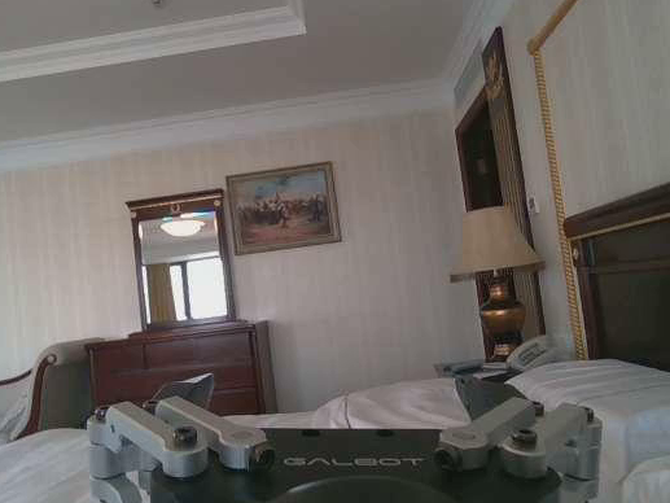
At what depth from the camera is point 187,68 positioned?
10.050 ft

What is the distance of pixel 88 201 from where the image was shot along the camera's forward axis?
12.421 ft

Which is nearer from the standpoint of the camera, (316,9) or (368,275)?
(316,9)

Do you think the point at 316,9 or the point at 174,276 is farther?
the point at 174,276

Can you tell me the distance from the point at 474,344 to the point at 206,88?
2.558m

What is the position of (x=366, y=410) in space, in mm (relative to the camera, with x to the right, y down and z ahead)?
(78, 401, 1273)

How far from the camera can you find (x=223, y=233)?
3708 mm

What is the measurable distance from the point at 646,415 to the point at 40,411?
315.3 centimetres

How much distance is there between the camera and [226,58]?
9.929ft

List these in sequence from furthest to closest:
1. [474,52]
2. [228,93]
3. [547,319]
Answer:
1. [228,93]
2. [474,52]
3. [547,319]

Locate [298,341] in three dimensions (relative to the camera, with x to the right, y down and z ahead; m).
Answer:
(-0.264, 0.656, 3.671)

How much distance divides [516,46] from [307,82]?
59.52 inches

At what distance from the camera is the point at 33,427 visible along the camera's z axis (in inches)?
115.96

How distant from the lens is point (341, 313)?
12.084ft

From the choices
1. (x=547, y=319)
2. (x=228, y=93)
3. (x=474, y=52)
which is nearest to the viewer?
(x=547, y=319)

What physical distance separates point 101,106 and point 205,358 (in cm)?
185.6

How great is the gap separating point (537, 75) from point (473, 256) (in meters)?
0.816

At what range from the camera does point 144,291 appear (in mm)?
3664

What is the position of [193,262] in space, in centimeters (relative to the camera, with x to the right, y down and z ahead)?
(-103.8, 8.2, 369.9)

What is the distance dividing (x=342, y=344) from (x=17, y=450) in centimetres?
237.5

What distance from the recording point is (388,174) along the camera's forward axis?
376.3cm

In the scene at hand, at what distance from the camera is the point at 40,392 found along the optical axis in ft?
9.726
